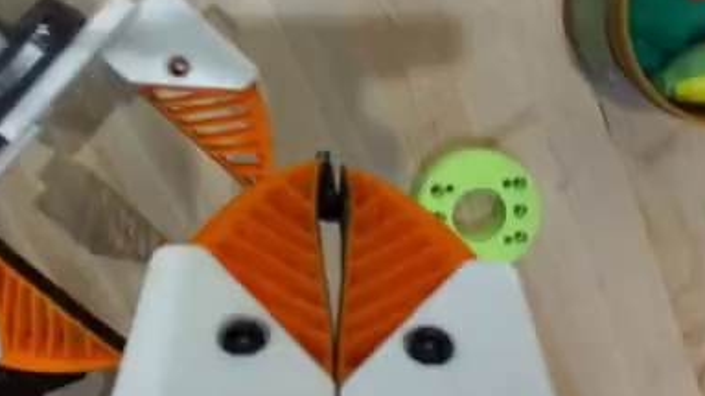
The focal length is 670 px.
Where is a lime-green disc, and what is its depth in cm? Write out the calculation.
Pixel: (475, 172)
Endpoints: (441, 158), (531, 239)
Apparent span = sqrt((531 - 441)**2 + (239 - 158)**2) = 121 px
Real span ~ 8.6 cm
Distance = focal length * real span / apparent span = 670 * 8.6 / 121 = 47.6 cm
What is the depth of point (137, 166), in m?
0.460
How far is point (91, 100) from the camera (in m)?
0.450
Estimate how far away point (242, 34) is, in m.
0.445
